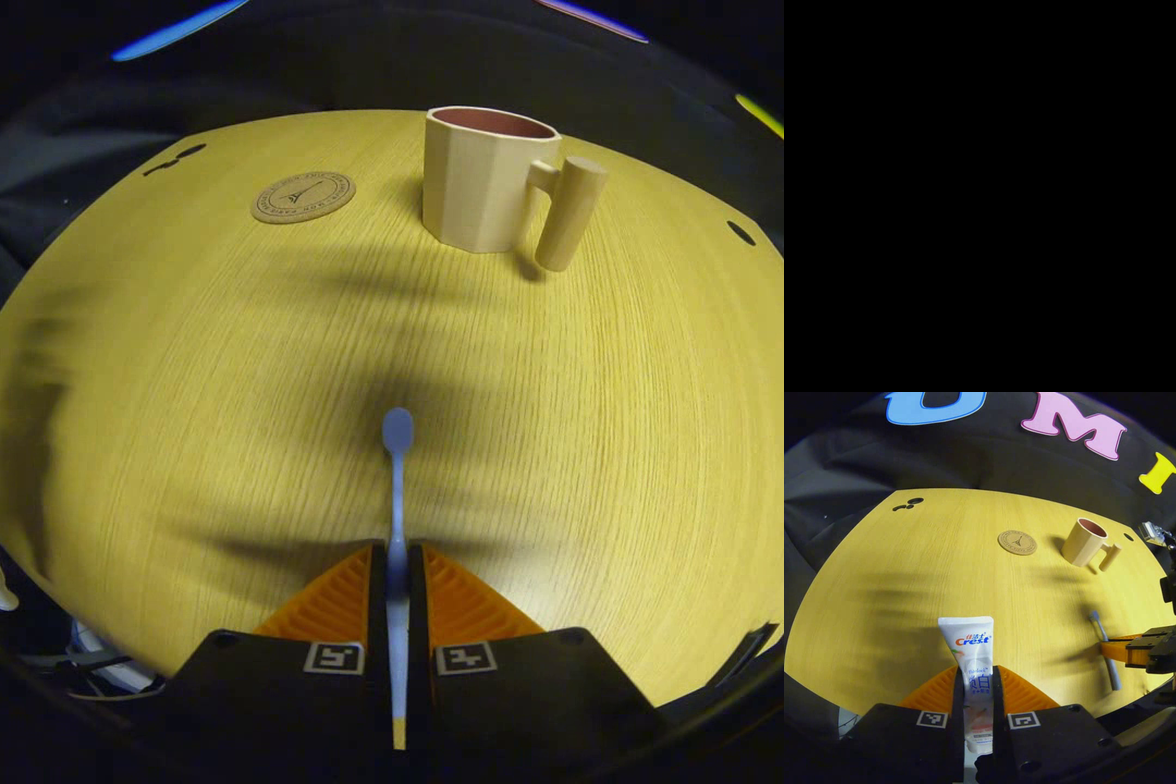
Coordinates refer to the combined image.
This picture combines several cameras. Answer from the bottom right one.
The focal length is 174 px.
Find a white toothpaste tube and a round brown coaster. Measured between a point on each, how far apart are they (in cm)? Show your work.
White toothpaste tube: at (974, 648), depth ≈ 11.4 cm
Round brown coaster: at (1016, 543), depth ≈ 38.1 cm
Offset in the image plane ≈ 19.2 cm
Depth offset = 38.1 - 11.4 = 26.7 cm
Straight-line distance = √(offset in the image plane² + depth offset²) = √(19.2² + 26.7²) = 32.9 cm
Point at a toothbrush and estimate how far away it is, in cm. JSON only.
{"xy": [1113, 674], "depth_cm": 20.3}
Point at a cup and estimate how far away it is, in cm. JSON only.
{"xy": [1086, 541], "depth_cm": 30.4}
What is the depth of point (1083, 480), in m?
0.43
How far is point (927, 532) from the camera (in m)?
0.39
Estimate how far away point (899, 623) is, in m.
0.25
